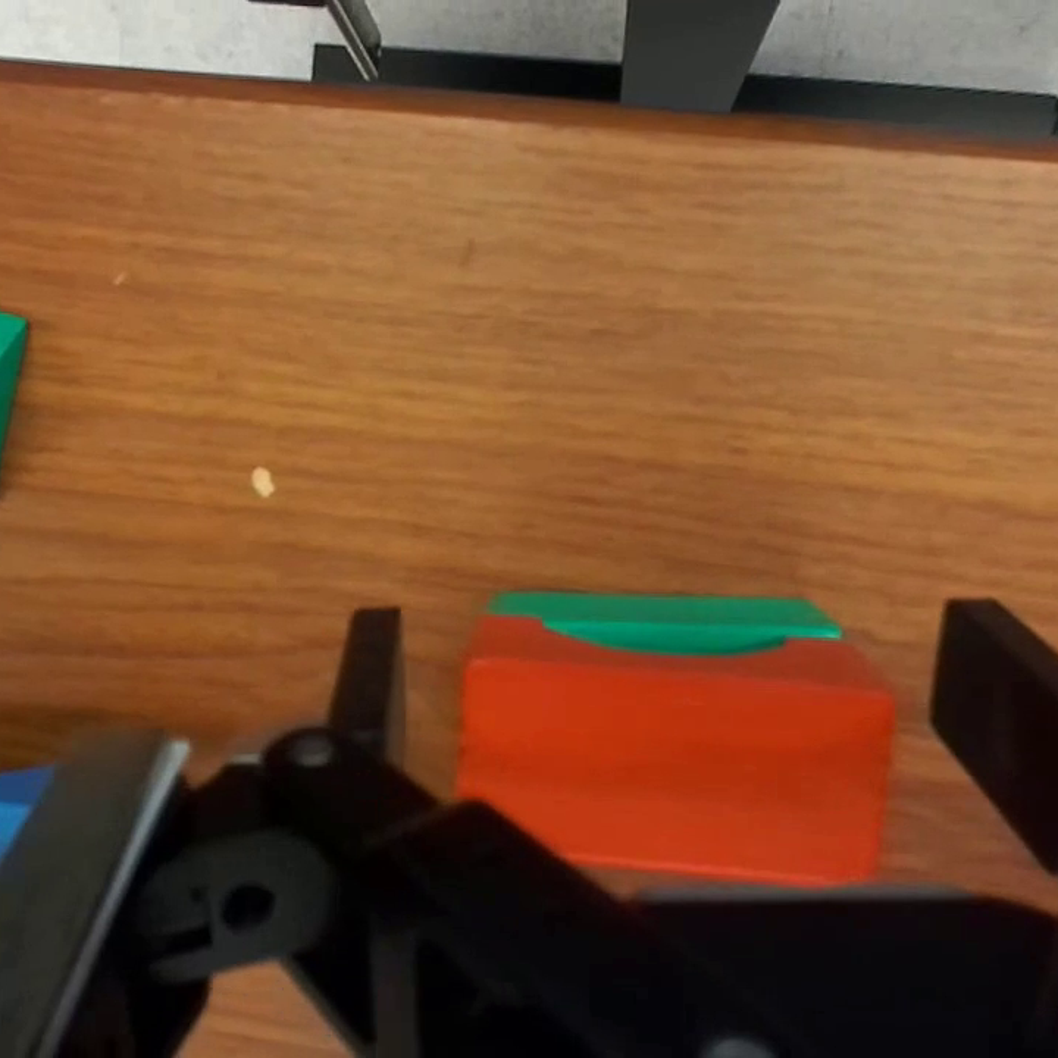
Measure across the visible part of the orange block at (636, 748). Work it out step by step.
Real size ~ 6.3 cm
Endpoints: (462, 735), (888, 768)
Apparent size = sqrt((888 - 462)**2 + (768 - 735)**2) = 427 px
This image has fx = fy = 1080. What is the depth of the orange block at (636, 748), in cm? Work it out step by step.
Distance = focal length * real size / apparent size = 1080 * 6.3 / 427 = 15.9 cm
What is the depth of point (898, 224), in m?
0.202
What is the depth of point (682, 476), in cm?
21.2
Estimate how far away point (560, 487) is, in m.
0.214
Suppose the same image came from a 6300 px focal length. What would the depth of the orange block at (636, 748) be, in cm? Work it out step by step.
Distance = focal length * real size / apparent size = 6300 * 6.3 / 427 = 93.0 cm
